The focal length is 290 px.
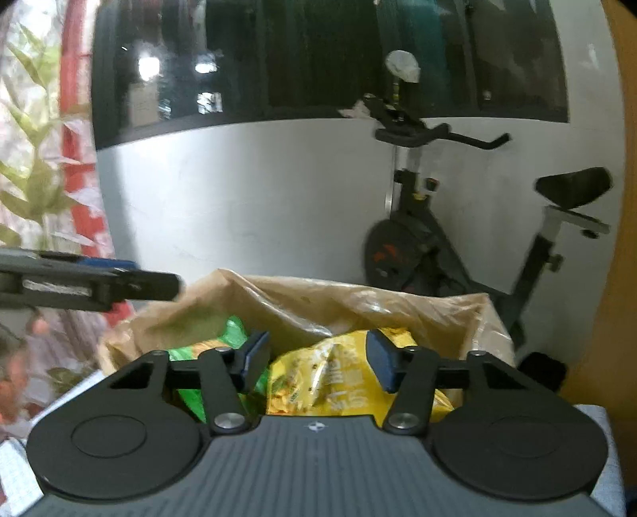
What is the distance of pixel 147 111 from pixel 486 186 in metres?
1.46

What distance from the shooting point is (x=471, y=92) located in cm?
107.2

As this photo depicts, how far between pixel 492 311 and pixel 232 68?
4.668 ft

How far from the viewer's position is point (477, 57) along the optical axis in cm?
96.0

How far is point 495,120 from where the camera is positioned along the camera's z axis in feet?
2.98

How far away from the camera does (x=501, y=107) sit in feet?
3.09

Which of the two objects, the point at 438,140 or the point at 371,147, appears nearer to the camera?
the point at 438,140

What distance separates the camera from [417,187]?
1097 mm

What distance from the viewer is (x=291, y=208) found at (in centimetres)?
131.1

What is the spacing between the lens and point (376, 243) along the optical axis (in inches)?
53.24

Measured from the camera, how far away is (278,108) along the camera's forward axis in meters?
1.26

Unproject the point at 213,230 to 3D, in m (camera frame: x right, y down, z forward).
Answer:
(-0.430, -0.135, 1.179)

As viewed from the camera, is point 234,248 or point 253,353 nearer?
point 253,353

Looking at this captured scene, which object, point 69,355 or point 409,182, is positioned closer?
point 69,355

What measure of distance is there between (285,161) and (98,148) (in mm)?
838

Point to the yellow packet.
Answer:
(319, 382)

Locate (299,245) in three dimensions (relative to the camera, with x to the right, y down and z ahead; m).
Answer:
(-0.080, -0.082, 1.377)

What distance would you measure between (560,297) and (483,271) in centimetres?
39.2
